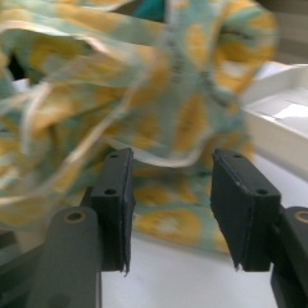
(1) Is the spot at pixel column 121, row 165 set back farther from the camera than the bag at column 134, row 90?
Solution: no
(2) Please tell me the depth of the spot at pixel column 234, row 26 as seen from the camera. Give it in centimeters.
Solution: Looks like 20.1 cm.
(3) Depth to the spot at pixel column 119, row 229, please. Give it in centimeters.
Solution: That's 7.5 cm.
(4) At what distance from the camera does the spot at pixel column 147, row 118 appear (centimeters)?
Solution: Maybe 18.8 cm.
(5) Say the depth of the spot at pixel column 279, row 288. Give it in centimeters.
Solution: 7.0 cm.
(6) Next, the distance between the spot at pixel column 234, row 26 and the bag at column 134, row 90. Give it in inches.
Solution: Around 3.6 in, point to point.
